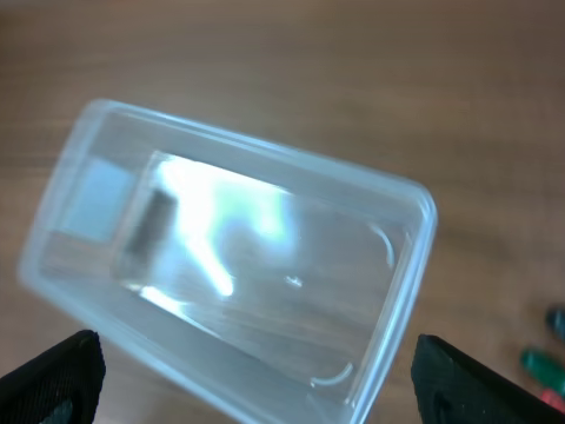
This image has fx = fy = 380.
Which object lies further away from the lens, pixel (148, 95) or pixel (371, 198)?
Answer:
Pixel (148, 95)
What depth does the camera see pixel (133, 45) at in m?
Answer:
0.484 m
Taking pixel (530, 336) as the closer one, how much farther is pixel (303, 66) in m?
Answer:
0.108 m
